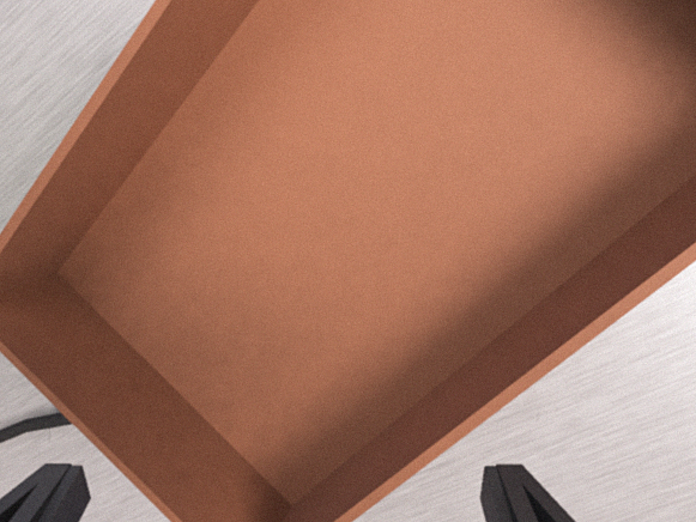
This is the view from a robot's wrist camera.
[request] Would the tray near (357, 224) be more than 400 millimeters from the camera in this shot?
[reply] no
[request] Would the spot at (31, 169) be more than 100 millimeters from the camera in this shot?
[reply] yes
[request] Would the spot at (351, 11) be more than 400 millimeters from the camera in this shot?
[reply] no
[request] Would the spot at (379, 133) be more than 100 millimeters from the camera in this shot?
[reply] yes
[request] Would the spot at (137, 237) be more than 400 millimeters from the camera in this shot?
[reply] no
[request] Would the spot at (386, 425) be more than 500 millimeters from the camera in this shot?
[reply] no
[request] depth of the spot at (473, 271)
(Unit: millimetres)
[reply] 194 millimeters
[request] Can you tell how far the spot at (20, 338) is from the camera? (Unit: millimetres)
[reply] 203 millimeters
